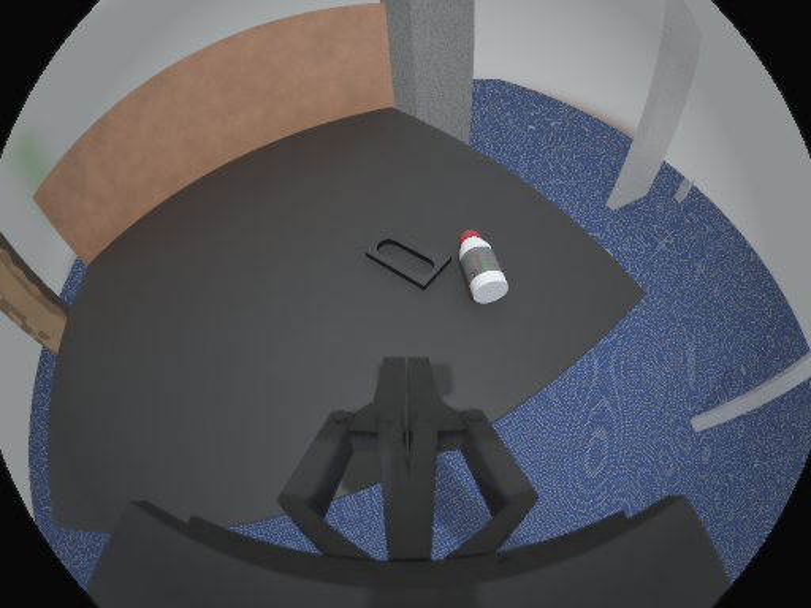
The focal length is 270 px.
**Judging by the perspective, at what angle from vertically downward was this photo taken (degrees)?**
33 deg

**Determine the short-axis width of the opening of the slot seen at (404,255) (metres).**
0.03 m

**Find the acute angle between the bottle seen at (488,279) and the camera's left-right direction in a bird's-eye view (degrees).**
82 deg

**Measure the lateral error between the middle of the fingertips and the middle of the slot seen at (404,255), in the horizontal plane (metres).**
0.21 m

